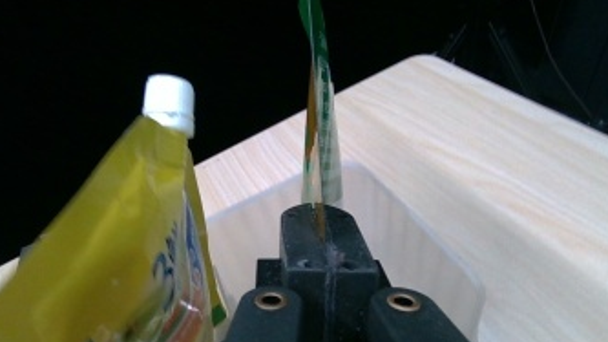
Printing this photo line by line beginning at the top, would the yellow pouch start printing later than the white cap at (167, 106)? Yes
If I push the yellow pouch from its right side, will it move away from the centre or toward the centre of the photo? Away from the centre
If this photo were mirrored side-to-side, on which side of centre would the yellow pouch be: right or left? Right
